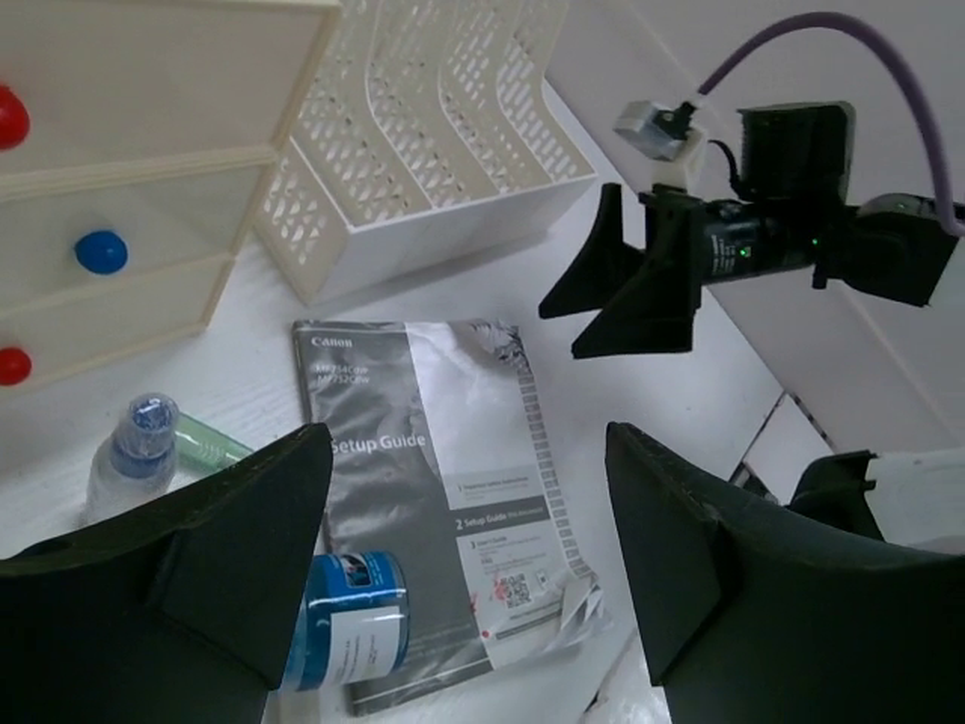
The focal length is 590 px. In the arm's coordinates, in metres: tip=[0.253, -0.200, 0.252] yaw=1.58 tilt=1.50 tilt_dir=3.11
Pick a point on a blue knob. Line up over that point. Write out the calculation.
Blue knob: at (101, 249)
Going straight down, the gripper lands at: (240, 616)
Error right in the picture ≈ -0.111 m
Error up in the picture ≈ 0.110 m
Picture right, in the arm's axes = (cos(yaw), sin(yaw)) = (cos(1.58), sin(1.58)) = (-0.009, 1.000)
Picture up, in the arm's axes = (-sin(yaw), cos(yaw)) = (-1.000, -0.009)
Move = error right × picture right + error up × picture up = -0.111 × (-0.009, 1.000) + 0.110 × (-1.000, -0.009) = (-0.109, -0.112) m
Target = tip + move = (0.253, -0.200) + (-0.109, -0.112) = (0.144, -0.312) m
Distance to move = √((-0.109)² + (-0.112)²) = 0.156 m
Lined up before moving (within 0.02 m)? 0.156 ≥ 0.02, so no
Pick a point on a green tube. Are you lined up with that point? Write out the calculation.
Green tube: at (205, 448)
Going straight down, the gripper lands at: (240, 616)
Error right in the picture ≈ -0.041 m
Error up in the picture ≈ 0.085 m
Picture right, in the arm's axes = (cos(yaw), sin(yaw)) = (cos(1.58), sin(1.58)) = (-0.009, 1.000)
Picture up, in the arm's axes = (-sin(yaw), cos(yaw)) = (-1.000, -0.009)
Move = error right × picture right + error up × picture up = -0.041 × (-0.009, 1.000) + 0.085 × (-1.000, -0.009) = (-0.085, -0.042) m
Target = tip + move = (0.253, -0.200) + (-0.085, -0.042) = (0.168, -0.242) m
Distance to move = √((-0.085)² + (-0.042)²) = 0.095 m
Lined up (within 0.02 m)? 0.095 ≥ 0.02, so no
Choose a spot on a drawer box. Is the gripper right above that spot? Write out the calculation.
Drawer box: at (139, 312)
Going straight down, the gripper lands at: (240, 616)
Error right in the picture ≈ -0.096 m
Error up in the picture ≈ 0.136 m
Picture right, in the arm's axes = (cos(yaw), sin(yaw)) = (cos(1.58), sin(1.58)) = (-0.009, 1.000)
Picture up, in the arm's axes = (-sin(yaw), cos(yaw)) = (-1.000, -0.009)
Move = error right × picture right + error up × picture up = -0.096 × (-0.009, 1.000) + 0.136 × (-1.000, -0.009) = (-0.135, -0.097) m
Target = tip + move = (0.253, -0.200) + (-0.135, -0.097) = (0.118, -0.297) m
Distance to move = √((-0.135)² + (-0.097)²) = 0.166 m
Lined up (within 0.02 m)? 0.166 ≥ 0.02, so no
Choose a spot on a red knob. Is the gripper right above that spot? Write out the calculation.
Red knob: at (15, 361)
Going straight down, the gripper lands at: (240, 616)
Error right in the picture ≈ -0.136 m
Error up in the picture ≈ 0.091 m
Picture right, in the arm's axes = (cos(yaw), sin(yaw)) = (cos(1.58), sin(1.58)) = (-0.009, 1.000)
Picture up, in the arm's axes = (-sin(yaw), cos(yaw)) = (-1.000, -0.009)
Move = error right × picture right + error up × picture up = -0.136 × (-0.009, 1.000) + 0.091 × (-1.000, -0.009) = (-0.090, -0.137) m
Target = tip + move = (0.253, -0.200) + (-0.090, -0.137) = (0.163, -0.337) m
Distance to move = √((-0.090)² + (-0.137)²) = 0.164 m
Lined up (within 0.02 m)? 0.164 ≥ 0.02, so no
